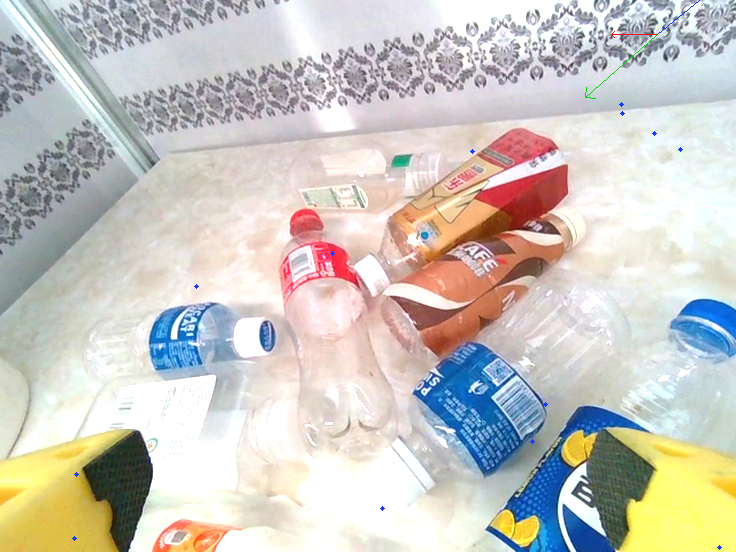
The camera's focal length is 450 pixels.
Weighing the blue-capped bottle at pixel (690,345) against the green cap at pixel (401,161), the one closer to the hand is the blue-capped bottle.
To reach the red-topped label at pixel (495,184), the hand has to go right.
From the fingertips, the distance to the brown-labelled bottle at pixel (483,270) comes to 22.0cm.
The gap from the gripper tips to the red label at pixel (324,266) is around 25.8cm.
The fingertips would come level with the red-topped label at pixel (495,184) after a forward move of 26.7cm.
